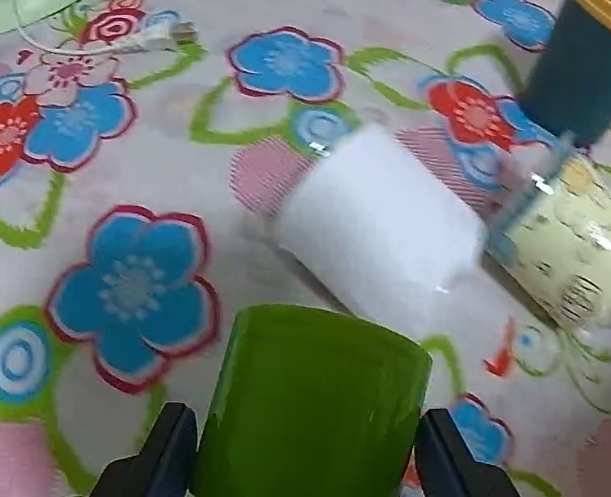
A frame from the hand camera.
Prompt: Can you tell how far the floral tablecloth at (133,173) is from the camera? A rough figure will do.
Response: 26 cm.

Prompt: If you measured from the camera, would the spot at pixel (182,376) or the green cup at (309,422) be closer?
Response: The green cup at (309,422).

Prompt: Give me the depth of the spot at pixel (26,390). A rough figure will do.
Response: 20 cm.

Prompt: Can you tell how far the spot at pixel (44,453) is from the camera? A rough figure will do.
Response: 18 cm.

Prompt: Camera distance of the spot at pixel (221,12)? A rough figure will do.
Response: 34 cm.

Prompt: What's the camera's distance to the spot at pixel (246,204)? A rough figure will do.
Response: 25 cm.

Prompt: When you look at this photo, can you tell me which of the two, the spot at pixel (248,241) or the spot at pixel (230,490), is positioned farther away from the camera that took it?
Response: The spot at pixel (248,241).

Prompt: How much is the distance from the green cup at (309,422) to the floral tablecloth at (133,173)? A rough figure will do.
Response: 20 cm.

